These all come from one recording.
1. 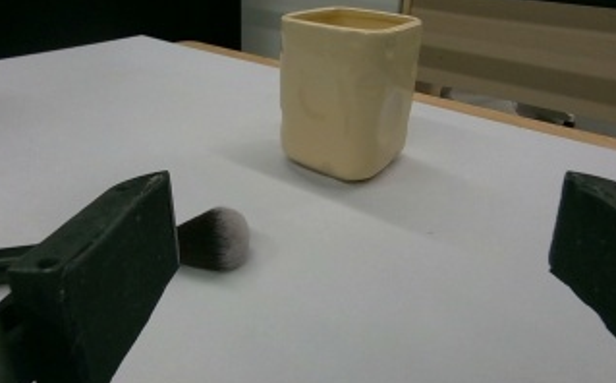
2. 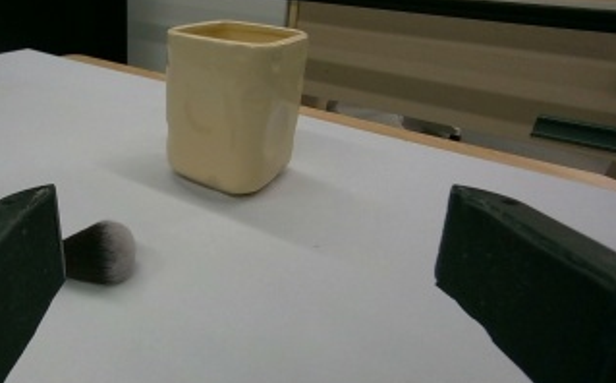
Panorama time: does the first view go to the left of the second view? yes
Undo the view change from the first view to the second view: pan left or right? left
